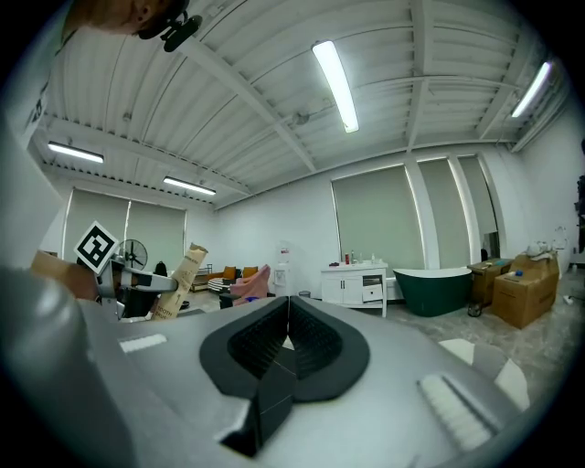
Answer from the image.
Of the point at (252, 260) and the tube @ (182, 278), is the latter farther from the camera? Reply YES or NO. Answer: NO
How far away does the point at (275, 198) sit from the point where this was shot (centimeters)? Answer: 326
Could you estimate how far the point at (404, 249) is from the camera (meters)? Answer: 1.94
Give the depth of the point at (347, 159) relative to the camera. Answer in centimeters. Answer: 226
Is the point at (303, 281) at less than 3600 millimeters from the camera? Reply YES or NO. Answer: YES
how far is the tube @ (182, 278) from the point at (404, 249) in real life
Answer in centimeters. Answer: 275
